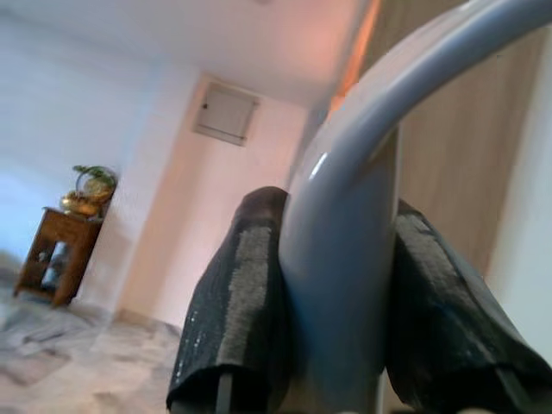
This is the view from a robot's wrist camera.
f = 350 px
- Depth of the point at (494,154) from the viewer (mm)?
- approx. 852 mm
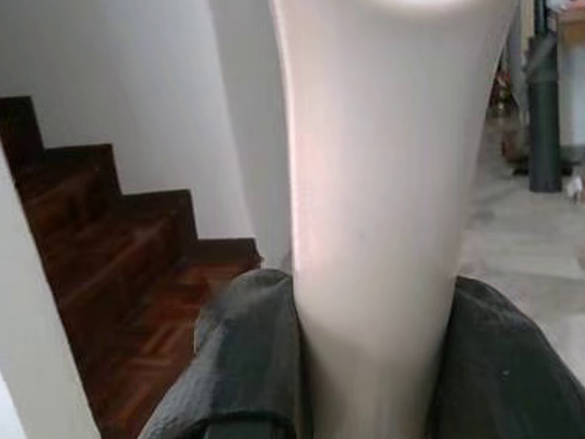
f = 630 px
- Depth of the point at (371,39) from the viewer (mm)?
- approx. 61 mm
